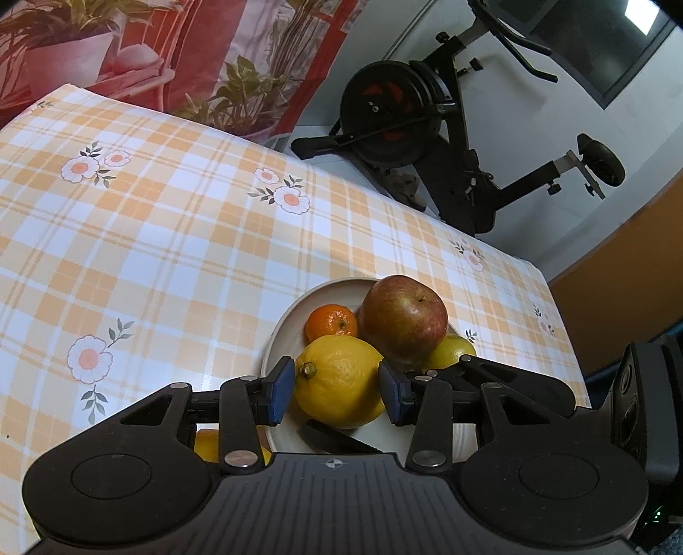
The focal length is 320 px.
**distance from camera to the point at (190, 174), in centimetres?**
26 cm

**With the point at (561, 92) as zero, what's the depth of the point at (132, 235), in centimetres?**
-66 cm

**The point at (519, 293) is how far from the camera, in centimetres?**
44 cm

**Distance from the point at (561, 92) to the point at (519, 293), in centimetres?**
110 cm

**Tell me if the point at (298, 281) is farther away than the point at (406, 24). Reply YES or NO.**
NO

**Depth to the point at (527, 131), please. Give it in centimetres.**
104 cm

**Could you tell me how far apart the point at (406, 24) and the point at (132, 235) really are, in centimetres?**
155 cm

